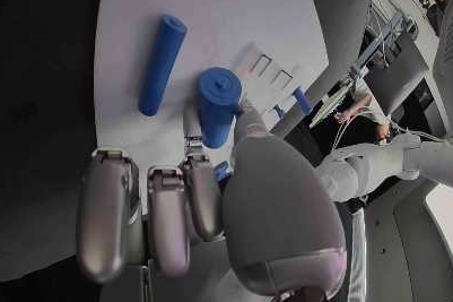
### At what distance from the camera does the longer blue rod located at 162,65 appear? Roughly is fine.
It's about 7cm away.

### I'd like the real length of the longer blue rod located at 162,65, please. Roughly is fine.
Somewhere around 5cm.

